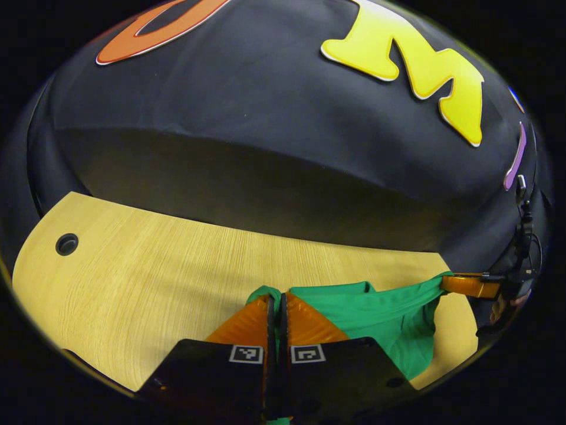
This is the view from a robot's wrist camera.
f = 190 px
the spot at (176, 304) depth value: 193 mm
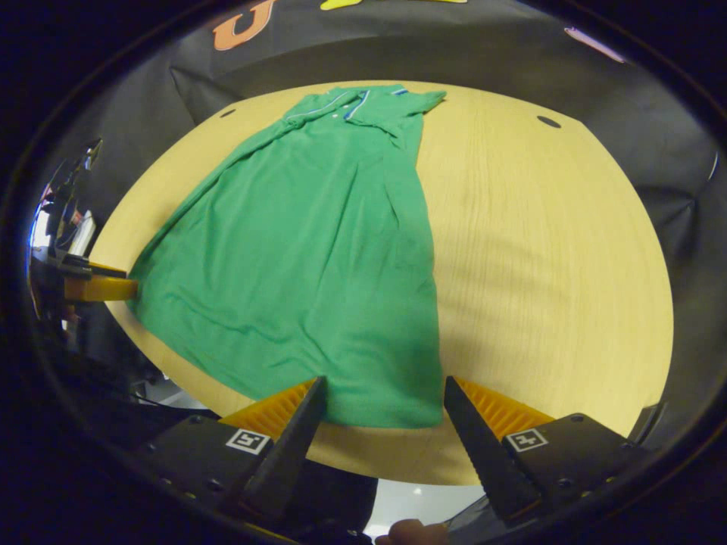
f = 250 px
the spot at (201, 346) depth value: 168 mm
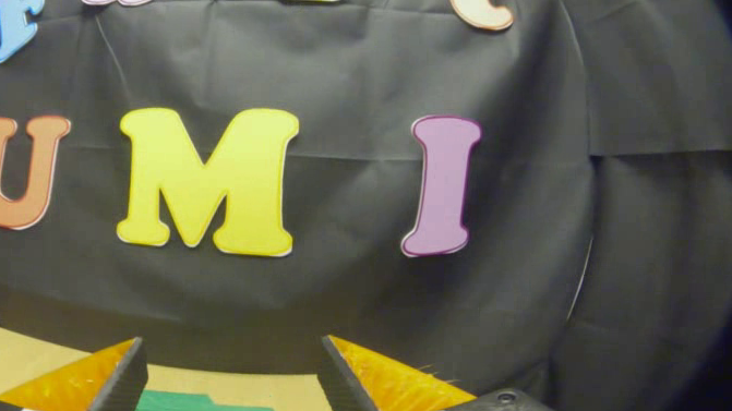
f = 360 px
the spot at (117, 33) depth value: 530 mm
